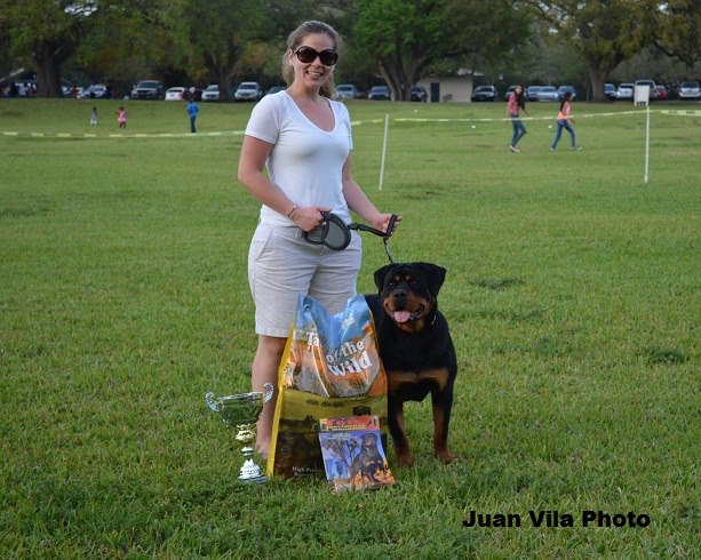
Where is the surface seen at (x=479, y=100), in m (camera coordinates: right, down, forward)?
(9.76, -13.60, 74.56)

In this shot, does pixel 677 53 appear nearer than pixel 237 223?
No

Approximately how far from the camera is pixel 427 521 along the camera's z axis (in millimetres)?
3531

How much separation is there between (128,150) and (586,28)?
132 feet

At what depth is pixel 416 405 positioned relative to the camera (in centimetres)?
514

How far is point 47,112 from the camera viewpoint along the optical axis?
161 ft

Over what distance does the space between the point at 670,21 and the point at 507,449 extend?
56600 mm

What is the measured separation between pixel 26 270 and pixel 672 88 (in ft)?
239

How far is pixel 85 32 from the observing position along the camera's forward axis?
181 ft

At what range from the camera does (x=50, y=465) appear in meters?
4.16

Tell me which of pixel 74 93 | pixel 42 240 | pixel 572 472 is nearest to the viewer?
pixel 572 472

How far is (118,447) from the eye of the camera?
4.39 meters

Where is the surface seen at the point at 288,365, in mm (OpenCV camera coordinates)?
(-247, 341, 3951)

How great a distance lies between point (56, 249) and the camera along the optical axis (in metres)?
10.1

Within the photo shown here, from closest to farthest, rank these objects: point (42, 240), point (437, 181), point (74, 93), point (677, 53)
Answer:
point (42, 240), point (437, 181), point (677, 53), point (74, 93)

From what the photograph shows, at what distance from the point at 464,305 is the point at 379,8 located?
5902cm

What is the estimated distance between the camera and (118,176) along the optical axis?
18438 millimetres

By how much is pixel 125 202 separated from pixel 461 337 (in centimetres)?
889

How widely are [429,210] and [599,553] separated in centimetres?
967

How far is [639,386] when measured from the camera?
5273 mm

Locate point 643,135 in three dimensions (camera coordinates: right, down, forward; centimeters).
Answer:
(886, -438, 2988)

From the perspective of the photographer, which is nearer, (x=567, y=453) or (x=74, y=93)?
(x=567, y=453)
